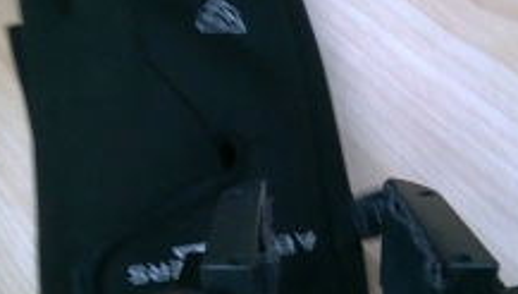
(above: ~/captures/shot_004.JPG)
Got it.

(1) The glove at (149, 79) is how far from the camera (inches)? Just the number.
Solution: 7.3
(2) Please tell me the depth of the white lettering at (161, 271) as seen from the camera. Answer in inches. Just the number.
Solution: 6.2
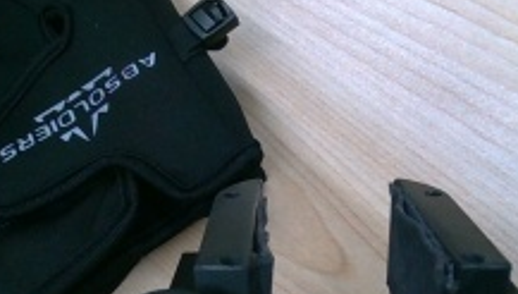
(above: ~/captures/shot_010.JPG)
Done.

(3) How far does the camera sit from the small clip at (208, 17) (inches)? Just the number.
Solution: 6.2
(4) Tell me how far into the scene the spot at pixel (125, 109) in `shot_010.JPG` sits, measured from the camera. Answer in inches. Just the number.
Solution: 6.0
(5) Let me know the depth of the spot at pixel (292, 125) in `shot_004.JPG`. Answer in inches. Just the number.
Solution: 6.8
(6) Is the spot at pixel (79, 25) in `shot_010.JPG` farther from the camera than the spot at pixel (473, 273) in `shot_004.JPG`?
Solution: Yes
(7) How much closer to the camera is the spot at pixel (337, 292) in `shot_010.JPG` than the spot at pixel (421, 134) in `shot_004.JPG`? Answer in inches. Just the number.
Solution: 1.2
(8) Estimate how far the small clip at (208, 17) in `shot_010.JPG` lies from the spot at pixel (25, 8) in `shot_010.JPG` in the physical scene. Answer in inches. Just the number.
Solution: 2.5
